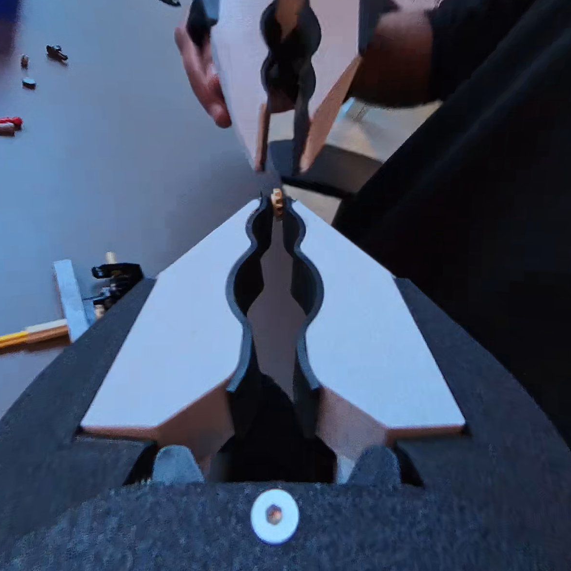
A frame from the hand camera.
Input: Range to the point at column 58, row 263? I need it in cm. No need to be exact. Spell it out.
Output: nineteen centimetres
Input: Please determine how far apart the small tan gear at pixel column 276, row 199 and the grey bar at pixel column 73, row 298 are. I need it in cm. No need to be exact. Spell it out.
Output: eleven centimetres
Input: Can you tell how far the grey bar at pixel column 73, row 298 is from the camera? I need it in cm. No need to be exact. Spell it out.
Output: nineteen centimetres
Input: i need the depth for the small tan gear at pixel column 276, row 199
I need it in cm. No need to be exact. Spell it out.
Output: fourteen centimetres
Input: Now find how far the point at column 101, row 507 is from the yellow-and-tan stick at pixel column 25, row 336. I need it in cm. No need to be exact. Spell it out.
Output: fifteen centimetres
